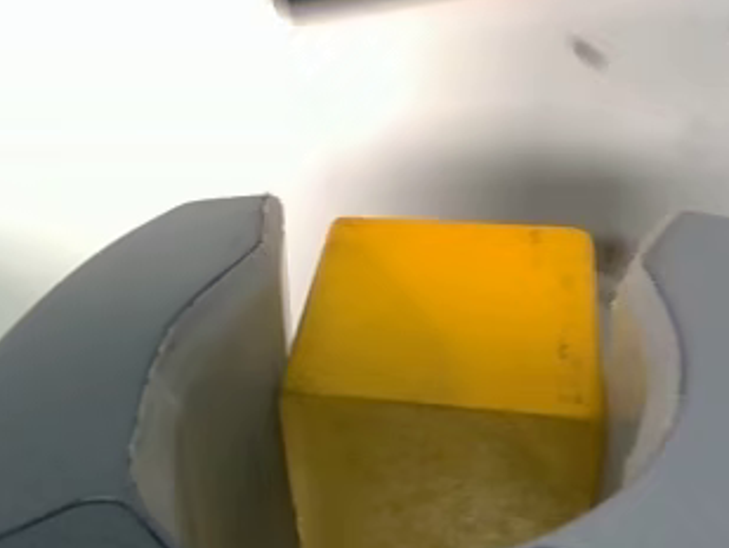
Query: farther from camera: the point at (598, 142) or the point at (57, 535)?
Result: The point at (598, 142).
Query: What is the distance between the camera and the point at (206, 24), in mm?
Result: 235 mm.
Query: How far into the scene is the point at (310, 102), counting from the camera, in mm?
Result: 243 mm.
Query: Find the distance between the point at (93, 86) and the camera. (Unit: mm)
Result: 245 mm.
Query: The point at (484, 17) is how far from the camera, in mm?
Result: 229 mm.
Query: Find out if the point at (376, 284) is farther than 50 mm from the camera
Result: Yes.
